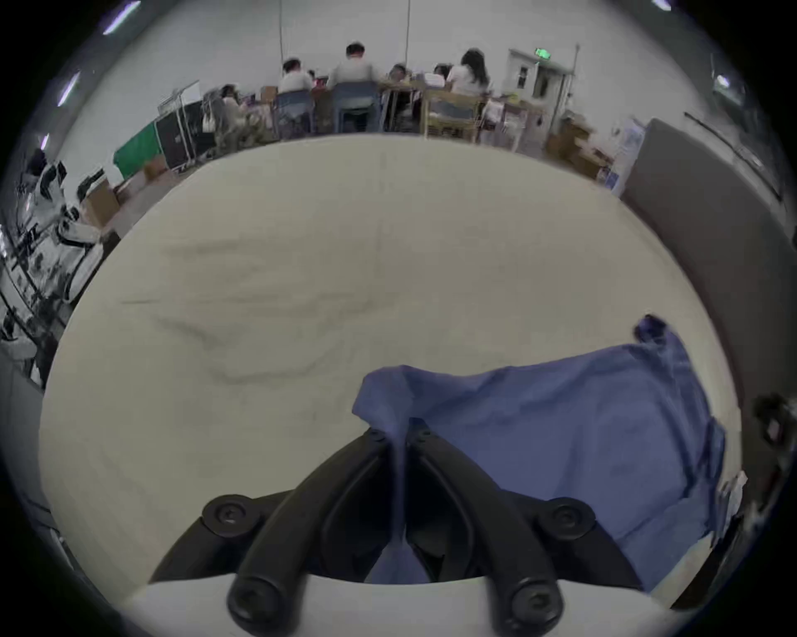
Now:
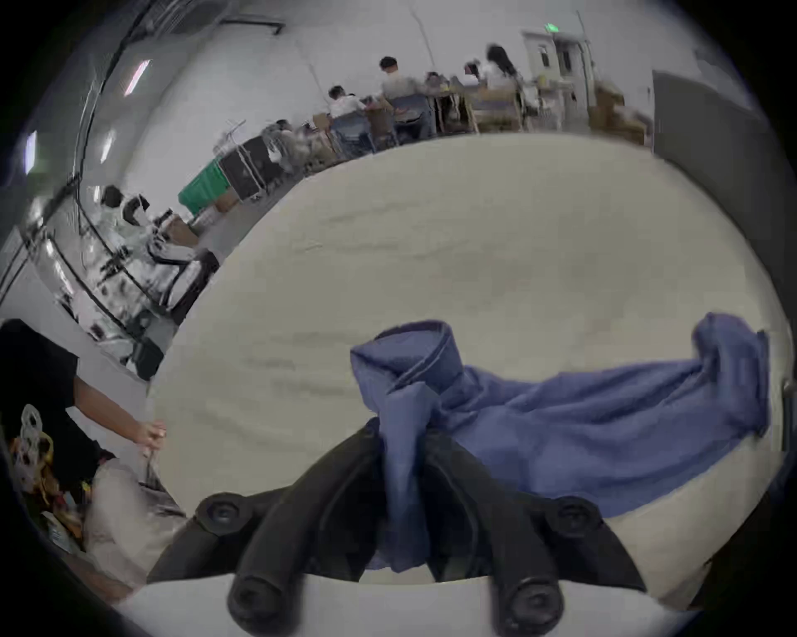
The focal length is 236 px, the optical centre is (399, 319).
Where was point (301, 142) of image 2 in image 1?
[241, 114]
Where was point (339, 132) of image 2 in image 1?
[282, 108]
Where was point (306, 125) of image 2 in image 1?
[253, 95]
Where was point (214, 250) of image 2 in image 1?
[127, 226]
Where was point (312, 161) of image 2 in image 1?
[247, 136]
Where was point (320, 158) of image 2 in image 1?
[255, 134]
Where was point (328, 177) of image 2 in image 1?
[225, 163]
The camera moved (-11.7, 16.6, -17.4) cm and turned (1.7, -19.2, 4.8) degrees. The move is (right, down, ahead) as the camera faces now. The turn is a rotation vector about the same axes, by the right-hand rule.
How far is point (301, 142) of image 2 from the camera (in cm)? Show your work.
Same point in image 1: (241, 114)
Lens distortion: too large to triangulate
Depth ≈ 260.5 cm
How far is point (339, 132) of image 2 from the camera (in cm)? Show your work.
Same point in image 1: (282, 108)
Lens distortion: too large to triangulate
Depth ≈ 243.6 cm
